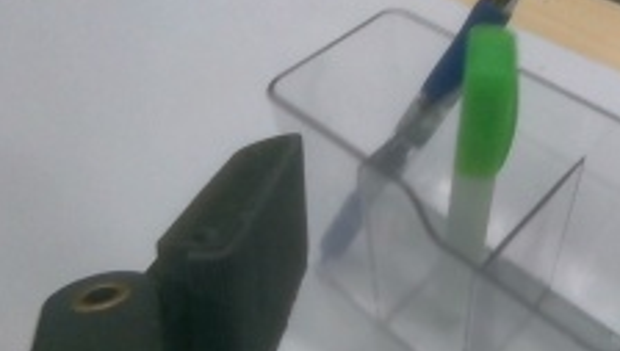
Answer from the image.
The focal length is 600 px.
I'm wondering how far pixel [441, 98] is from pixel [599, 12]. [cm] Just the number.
27.5
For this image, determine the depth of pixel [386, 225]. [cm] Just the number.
18.0
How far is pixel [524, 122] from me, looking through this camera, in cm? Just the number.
19.6
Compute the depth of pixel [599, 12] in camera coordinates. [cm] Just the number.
39.5
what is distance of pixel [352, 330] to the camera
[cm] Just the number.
24.3
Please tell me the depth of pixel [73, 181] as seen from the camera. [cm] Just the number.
31.8
